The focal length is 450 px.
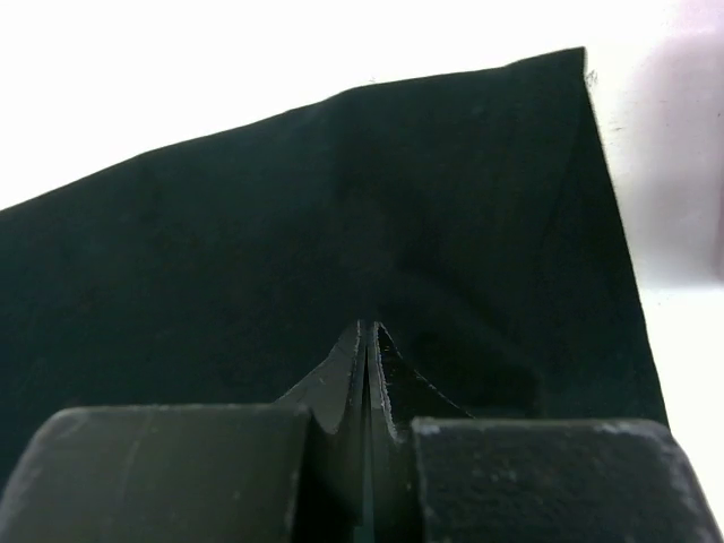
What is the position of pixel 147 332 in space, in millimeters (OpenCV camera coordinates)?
(-91, 22, 180)

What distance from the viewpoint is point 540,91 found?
0.507 ft

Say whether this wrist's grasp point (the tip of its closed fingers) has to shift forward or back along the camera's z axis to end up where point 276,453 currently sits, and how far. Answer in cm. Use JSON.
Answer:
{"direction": "back", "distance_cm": 11.5}

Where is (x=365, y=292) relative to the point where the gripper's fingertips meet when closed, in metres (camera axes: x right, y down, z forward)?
(-0.001, -0.012, 0.025)

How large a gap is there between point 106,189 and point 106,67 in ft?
0.139

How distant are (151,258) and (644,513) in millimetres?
179

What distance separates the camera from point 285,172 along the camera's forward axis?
0.538ft

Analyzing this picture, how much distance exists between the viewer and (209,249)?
174mm

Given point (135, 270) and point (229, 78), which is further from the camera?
point (135, 270)

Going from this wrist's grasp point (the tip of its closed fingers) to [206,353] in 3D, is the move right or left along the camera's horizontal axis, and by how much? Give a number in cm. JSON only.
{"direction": "left", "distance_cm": 6.6}

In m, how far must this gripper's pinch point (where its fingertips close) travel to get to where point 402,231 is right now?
0.042

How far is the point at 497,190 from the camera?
0.163 m

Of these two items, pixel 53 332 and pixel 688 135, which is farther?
pixel 53 332

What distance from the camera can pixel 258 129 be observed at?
0.159 m

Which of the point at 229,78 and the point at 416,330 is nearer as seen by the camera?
the point at 229,78

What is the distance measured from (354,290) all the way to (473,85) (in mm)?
86

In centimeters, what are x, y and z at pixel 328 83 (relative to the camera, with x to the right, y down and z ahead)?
(-1.5, -6.8, 15.4)

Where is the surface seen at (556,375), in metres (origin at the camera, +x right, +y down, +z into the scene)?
(0.075, 0.039, 0.179)

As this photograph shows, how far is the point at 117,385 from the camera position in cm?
18.3

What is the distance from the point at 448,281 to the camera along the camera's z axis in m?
0.171

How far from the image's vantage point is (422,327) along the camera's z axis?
17.6 centimetres

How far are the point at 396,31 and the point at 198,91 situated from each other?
0.234ft

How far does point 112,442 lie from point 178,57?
155 millimetres

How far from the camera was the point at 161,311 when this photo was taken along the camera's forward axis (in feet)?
0.585

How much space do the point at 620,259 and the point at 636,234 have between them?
1.1 cm
